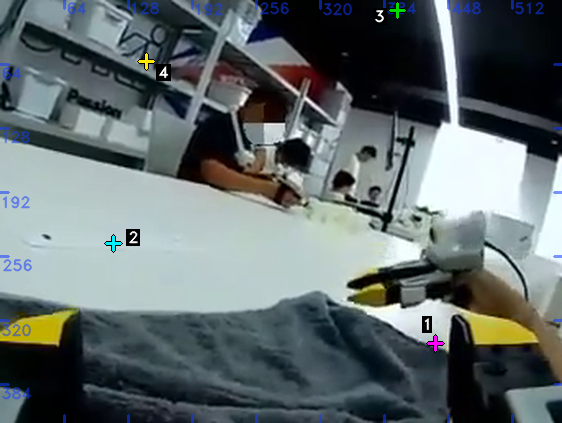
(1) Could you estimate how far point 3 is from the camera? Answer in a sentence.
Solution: The z-distance from the camera to point 3 is 299.3 cm.
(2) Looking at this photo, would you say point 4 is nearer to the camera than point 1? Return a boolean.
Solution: false
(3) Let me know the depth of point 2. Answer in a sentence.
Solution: Measured from the camera, point 2 is 40.8 cm away.
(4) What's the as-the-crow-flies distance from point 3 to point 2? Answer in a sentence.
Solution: The real-world distance between point 3 and point 2 is approximately 361.6 cm.
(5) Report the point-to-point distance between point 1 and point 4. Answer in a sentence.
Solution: A string stretched from point 1 to point 4 would measure 308.3 cm.
